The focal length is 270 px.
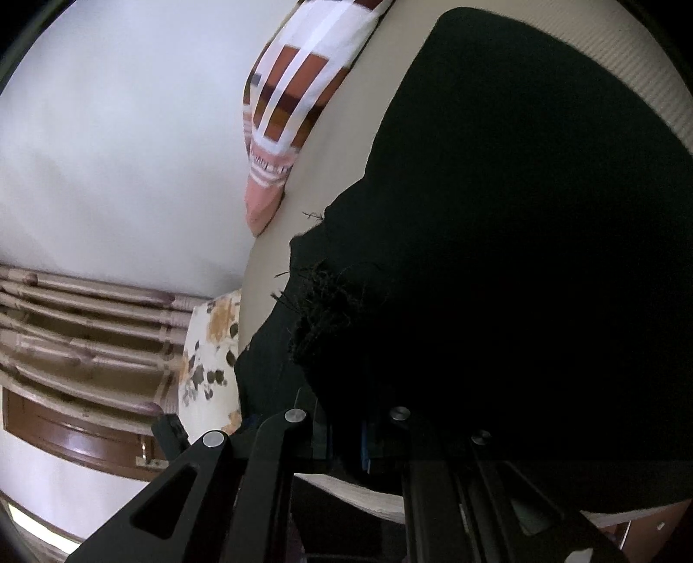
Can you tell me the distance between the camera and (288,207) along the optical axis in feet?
1.554

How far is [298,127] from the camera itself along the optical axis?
380mm

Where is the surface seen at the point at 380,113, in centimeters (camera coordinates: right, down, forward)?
(3.3, -17.3, 21.3)

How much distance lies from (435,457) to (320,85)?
45.5 cm

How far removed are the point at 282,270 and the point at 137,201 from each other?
0.698 m

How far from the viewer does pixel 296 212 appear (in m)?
0.412

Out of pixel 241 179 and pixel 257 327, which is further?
pixel 241 179

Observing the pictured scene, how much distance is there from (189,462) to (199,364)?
98.8 centimetres

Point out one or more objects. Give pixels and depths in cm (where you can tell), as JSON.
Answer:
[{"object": "frayed leg hem", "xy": [328, 298]}, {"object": "lifted leg", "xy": [519, 216], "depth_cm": 9.5}]

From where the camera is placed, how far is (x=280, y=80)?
1.062 ft

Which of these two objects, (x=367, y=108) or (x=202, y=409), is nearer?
(x=367, y=108)

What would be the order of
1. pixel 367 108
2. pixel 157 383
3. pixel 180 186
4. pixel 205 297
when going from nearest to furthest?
pixel 367 108 → pixel 180 186 → pixel 157 383 → pixel 205 297

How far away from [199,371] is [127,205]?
664 mm

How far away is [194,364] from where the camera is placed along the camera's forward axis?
891 millimetres

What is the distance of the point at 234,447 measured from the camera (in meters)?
0.072

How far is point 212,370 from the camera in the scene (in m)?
0.835

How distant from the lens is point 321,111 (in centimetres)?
36.5

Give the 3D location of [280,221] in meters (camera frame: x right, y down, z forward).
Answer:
(-0.137, -0.151, 0.526)
